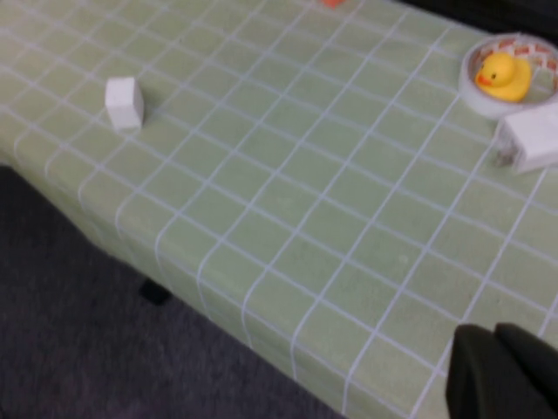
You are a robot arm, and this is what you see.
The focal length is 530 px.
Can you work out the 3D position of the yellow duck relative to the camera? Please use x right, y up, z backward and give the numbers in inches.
(7.5, 4.8, -17.8)
